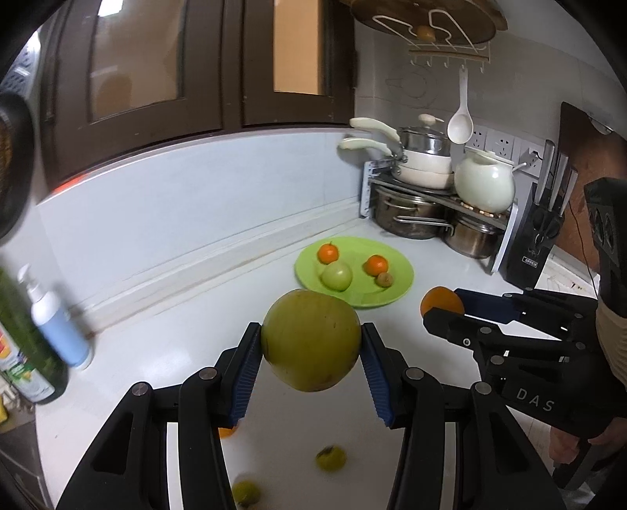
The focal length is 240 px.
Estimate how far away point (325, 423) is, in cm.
22.4
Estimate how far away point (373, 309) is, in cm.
37.6
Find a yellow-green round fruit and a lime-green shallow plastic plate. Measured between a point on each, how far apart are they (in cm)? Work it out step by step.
Yellow-green round fruit: at (310, 332), depth ≈ 9.5 cm
Lime-green shallow plastic plate: at (364, 293), depth ≈ 40.2 cm
Difference across the image ≈ 9.3 cm
Depth difference = 40.2 − 9.5 = 30.7 cm
Straight-line distance = √(difference across the image² + depth difference²) = √(9.3² + 30.7²) = 32.1 cm
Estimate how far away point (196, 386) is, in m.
0.067
